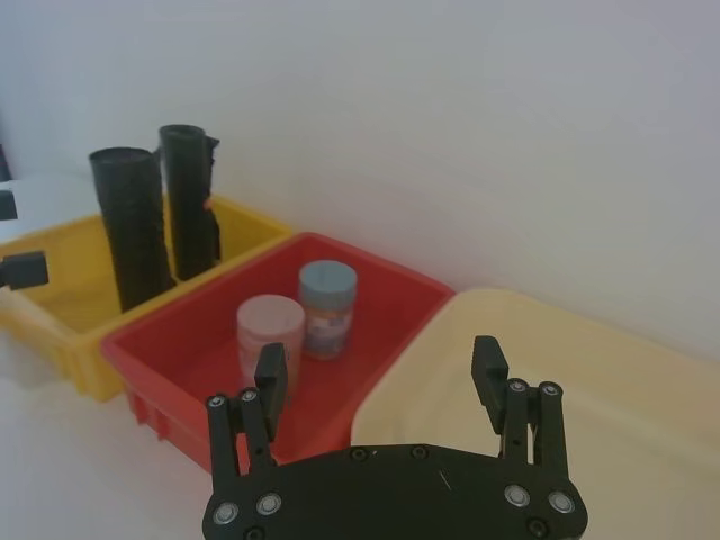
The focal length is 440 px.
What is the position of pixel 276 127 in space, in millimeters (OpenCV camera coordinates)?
(-95, -158, 489)

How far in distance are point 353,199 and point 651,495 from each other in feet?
1.181

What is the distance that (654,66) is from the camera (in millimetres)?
289

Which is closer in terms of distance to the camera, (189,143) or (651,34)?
(651,34)

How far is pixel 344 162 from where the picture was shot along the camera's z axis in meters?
0.461

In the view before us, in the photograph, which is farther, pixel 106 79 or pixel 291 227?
pixel 106 79

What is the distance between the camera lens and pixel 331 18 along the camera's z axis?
1.329 feet

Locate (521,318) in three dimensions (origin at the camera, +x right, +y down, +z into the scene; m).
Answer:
(0.144, 0.044, 0.400)

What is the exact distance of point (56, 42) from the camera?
1.995ft

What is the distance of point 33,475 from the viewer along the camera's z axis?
0.965 ft

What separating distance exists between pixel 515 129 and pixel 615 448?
0.266m

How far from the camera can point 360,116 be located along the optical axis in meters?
0.431

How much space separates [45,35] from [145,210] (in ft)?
1.556

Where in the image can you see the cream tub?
(584, 371)

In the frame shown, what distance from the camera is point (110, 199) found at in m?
0.331

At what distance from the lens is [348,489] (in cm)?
10.5

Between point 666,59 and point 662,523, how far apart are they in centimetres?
31.1

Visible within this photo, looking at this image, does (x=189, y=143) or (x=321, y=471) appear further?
(x=189, y=143)
